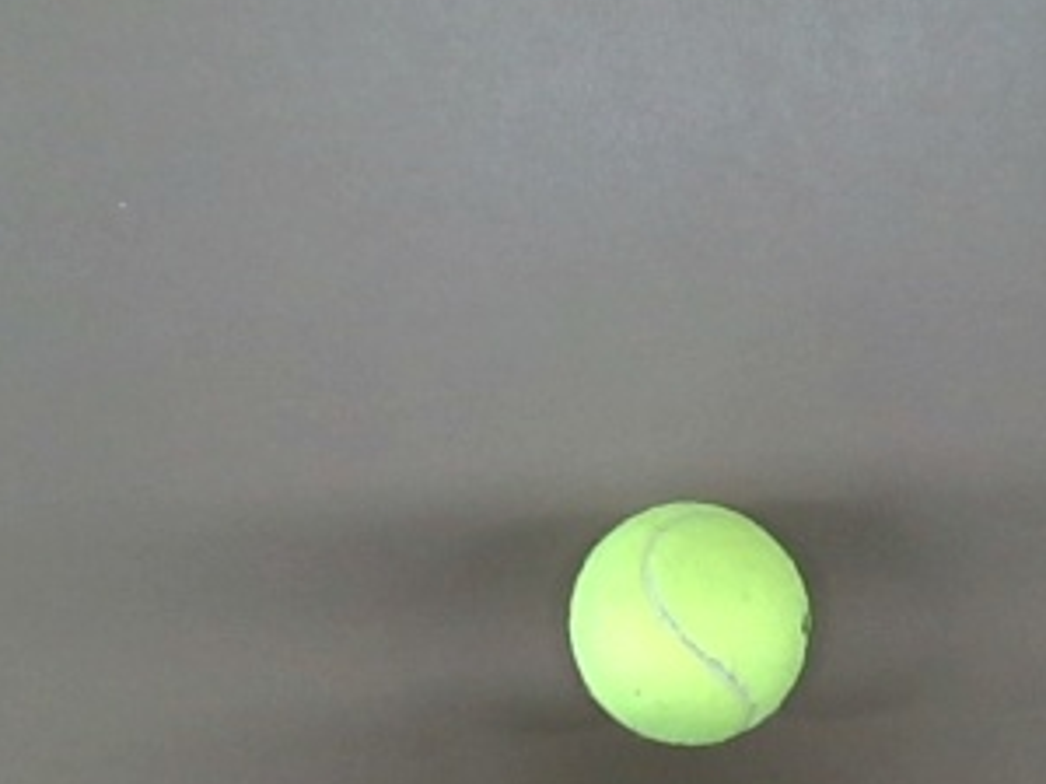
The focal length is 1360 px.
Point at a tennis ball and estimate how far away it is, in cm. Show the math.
Pixel: (694, 617)
Edges: (571, 624), (809, 624)
Size in the image = 809 − 571 = 238 px
Actual size ≈ 6.4 cm
Distance from the camera = focal length × actual size ÷ size in the image = 1360 × 6.4 ÷ 238 = 36.6 cm
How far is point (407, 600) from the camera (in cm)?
40.2
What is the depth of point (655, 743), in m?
0.406
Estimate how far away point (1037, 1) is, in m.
0.373
